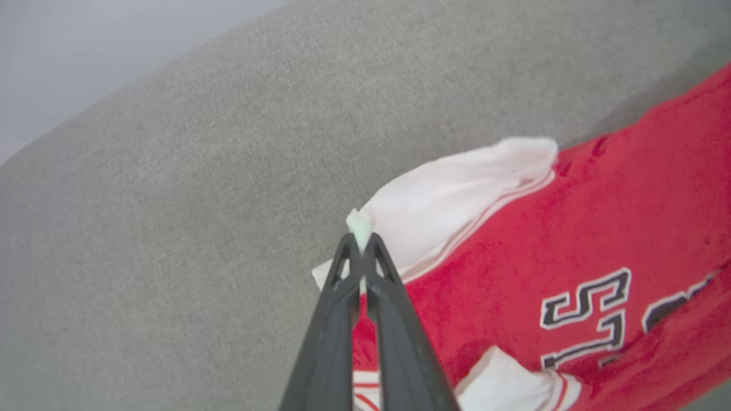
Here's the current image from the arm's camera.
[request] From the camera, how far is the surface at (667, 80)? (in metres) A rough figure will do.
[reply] 0.23
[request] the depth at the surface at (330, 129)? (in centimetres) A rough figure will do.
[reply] 25
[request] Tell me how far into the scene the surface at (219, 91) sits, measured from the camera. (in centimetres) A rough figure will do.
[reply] 26
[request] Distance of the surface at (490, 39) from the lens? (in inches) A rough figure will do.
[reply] 9
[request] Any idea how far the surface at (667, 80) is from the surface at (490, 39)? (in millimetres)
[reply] 159
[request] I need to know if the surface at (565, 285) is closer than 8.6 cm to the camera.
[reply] No
